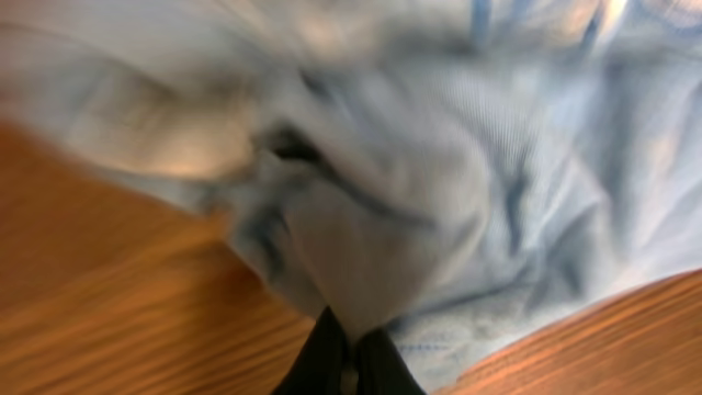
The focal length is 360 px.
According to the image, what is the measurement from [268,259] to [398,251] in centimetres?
4.7

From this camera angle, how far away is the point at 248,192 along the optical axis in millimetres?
125

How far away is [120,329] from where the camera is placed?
0.127m

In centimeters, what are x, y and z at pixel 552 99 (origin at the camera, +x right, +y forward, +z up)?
(7.2, 12.8, 3.6)

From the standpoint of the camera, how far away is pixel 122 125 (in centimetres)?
12.2

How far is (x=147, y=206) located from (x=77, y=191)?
0.025 metres

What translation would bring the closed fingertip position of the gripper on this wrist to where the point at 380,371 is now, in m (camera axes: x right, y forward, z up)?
(0.006, -0.034, 0.004)

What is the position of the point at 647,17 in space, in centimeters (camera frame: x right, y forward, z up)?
(10.7, 12.8, 6.6)

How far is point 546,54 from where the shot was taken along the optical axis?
12.7 cm

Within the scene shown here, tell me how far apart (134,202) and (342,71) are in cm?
8.6

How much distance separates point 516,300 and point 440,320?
3.0cm

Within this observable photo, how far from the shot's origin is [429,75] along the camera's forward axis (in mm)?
126

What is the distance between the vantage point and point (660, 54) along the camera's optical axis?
0.129 meters

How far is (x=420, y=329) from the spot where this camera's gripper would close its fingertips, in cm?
4.6

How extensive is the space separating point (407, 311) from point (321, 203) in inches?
1.96

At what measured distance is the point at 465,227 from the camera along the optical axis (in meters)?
0.129

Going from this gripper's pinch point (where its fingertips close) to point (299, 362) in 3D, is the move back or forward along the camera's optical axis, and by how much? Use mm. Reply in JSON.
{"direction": "back", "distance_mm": 31}

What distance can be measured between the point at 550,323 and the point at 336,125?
109 millimetres

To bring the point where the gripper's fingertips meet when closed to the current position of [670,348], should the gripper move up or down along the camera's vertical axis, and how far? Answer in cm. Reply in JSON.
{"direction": "down", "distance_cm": 2.5}

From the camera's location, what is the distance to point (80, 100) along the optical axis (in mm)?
120

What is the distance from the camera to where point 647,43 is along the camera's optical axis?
128 mm

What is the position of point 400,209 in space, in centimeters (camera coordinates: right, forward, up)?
(1.7, 12.8, -0.4)
